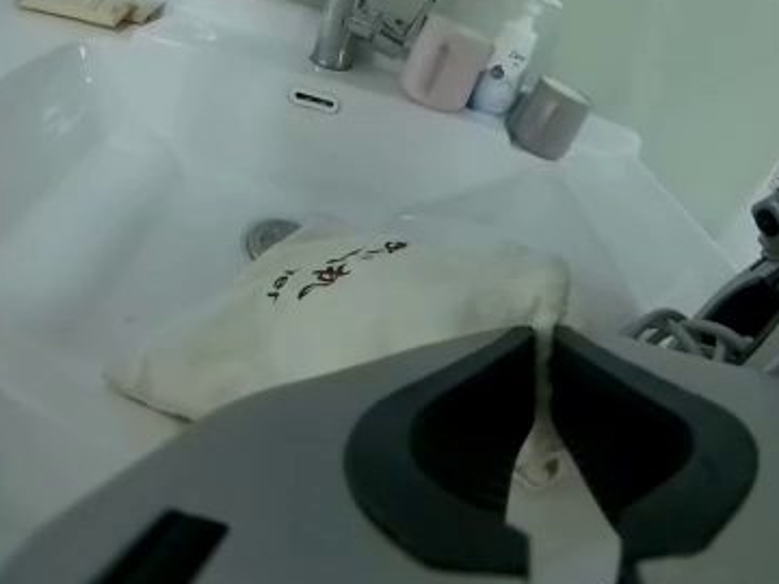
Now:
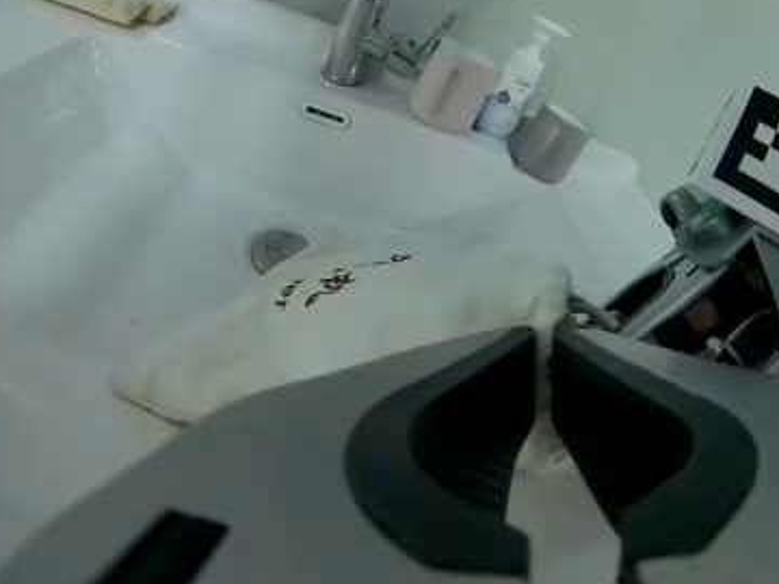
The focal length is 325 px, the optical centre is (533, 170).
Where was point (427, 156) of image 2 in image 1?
[421, 137]
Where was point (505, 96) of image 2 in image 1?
[498, 70]
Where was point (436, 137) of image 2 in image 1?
[429, 116]
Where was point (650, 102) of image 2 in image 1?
[651, 75]
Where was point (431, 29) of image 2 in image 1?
[418, 5]
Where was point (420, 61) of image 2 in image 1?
[408, 39]
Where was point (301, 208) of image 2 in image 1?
[294, 196]
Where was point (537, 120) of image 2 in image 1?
[534, 94]
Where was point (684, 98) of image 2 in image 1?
[687, 69]
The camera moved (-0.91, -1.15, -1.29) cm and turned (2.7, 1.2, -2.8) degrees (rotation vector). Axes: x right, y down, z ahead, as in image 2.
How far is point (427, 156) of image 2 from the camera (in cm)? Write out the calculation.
Same point in image 1: (421, 137)
Lens distortion: small
With the camera's turn undone = (421, 137) rotated by (-2.7, -1.2, 2.8) degrees = (415, 147)
Disparity in x = 415 - 427 = -12 px
Pixels from centre = 415 - 533 = -118 px
Depth = (focal length × move right - pixels from centre × move ahead) / disparity = (325 × (-0.91) - (-118) × (-1.29)) / (-12) = (-295.75 - 152.22) / (-12) = -447.97 / (-12) = 37.3 cm
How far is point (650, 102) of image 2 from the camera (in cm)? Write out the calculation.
Same point in image 1: (651, 75)
Lens distortion: small
With the camera's turn undone = (651, 75) rotated by (-2.7, -1.2, 2.8) degrees = (646, 98)
Disparity in x = 646 - 650 = -4 px, too small to triangulate
Depth ≈ 72.2 cm
